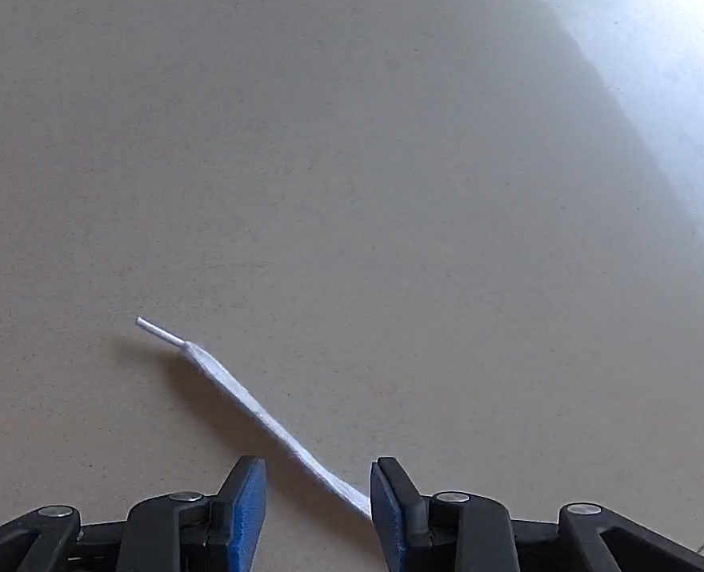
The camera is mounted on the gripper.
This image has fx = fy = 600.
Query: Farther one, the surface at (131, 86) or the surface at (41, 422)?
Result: surface at (131, 86)
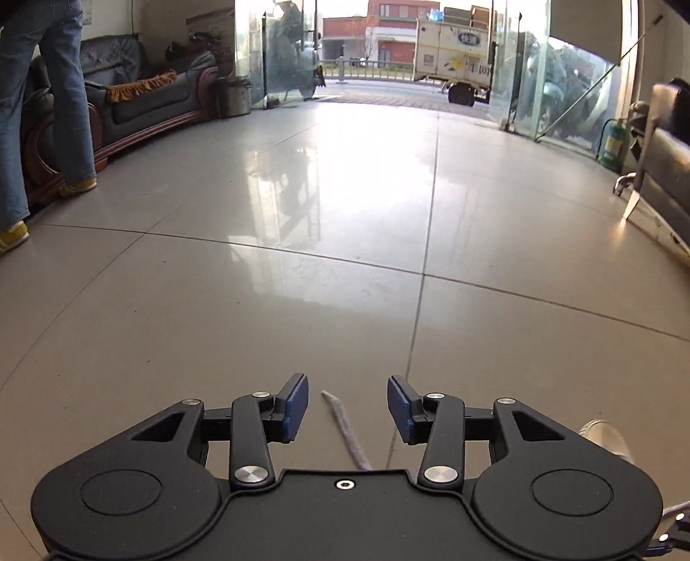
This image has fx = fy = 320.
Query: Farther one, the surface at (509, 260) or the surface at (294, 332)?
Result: surface at (509, 260)
